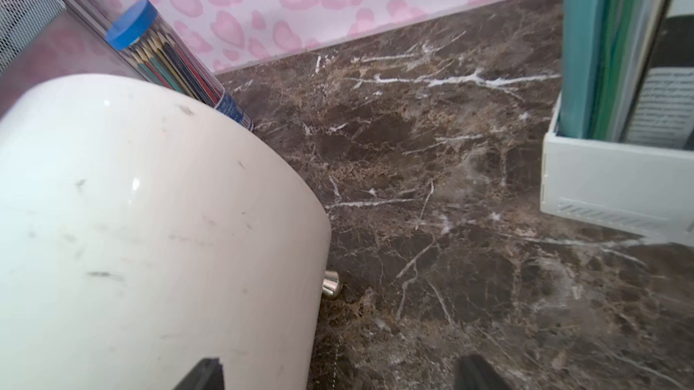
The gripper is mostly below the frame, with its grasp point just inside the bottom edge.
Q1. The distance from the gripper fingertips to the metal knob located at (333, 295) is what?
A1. About 22 centimetres

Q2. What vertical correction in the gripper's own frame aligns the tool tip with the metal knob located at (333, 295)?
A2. Down: 14 centimetres

